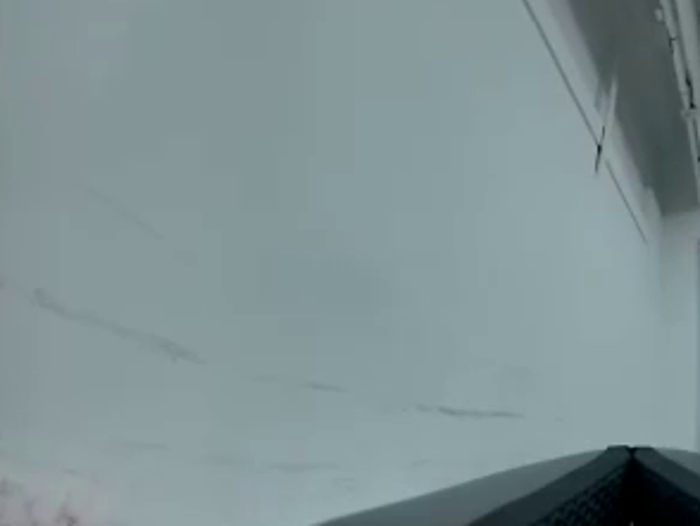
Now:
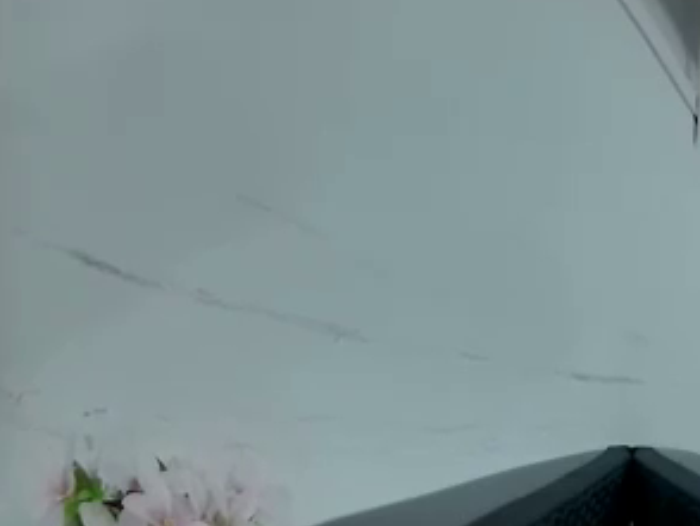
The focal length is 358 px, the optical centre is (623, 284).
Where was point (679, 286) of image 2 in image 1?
[569, 317]
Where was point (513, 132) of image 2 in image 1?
[394, 144]
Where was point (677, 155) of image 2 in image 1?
[575, 184]
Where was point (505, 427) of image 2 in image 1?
[366, 467]
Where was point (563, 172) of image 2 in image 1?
[446, 192]
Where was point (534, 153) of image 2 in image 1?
[416, 169]
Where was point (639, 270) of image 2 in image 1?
[524, 299]
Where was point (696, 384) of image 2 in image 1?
[584, 417]
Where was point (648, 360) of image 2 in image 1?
[532, 393]
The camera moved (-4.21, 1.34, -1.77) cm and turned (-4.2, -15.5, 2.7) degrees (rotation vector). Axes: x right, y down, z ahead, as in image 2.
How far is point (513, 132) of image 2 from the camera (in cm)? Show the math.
Same point in image 1: (394, 144)
Lens distortion: too large to triangulate
Estimated depth ≈ 58.0 cm
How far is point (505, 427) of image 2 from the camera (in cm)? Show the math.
Same point in image 1: (366, 467)
Lens distortion: too large to triangulate
Estimated depth ≈ 53.9 cm
